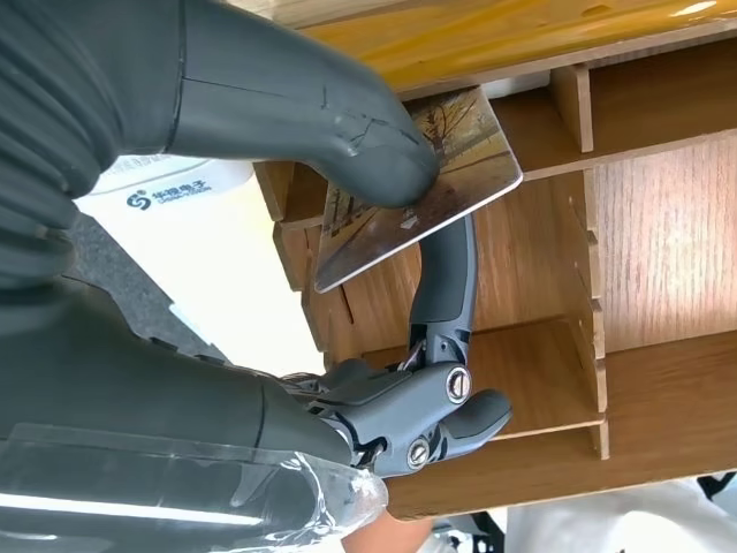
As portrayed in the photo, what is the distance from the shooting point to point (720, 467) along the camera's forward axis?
0.602 feet

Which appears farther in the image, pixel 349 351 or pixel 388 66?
pixel 349 351

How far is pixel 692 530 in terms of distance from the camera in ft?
2.056

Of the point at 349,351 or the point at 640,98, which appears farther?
the point at 349,351

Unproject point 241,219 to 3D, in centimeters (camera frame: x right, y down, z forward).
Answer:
(-6.6, -3.0, 26.7)

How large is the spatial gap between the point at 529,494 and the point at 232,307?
0.206 meters

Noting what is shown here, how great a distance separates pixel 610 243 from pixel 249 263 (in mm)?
192

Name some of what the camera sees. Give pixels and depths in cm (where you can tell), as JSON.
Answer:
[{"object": "tray", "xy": [673, 241], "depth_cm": 20.2}, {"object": "white card reader", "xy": [196, 236], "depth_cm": 27.4}, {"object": "room key card", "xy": [475, 175]}]

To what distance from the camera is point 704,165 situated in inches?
7.36

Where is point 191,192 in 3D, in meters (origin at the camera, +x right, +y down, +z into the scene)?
(-0.075, -0.036, 0.219)

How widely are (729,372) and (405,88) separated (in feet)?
0.625

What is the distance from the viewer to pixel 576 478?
19.7 centimetres

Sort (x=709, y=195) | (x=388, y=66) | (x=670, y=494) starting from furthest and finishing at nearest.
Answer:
(x=670, y=494) → (x=709, y=195) → (x=388, y=66)

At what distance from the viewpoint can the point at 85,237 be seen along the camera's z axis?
1262 mm

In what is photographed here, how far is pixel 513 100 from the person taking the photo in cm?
17.4

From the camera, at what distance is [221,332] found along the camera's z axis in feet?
1.109

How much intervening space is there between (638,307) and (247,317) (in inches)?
9.05

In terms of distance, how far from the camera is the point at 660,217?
19.8cm
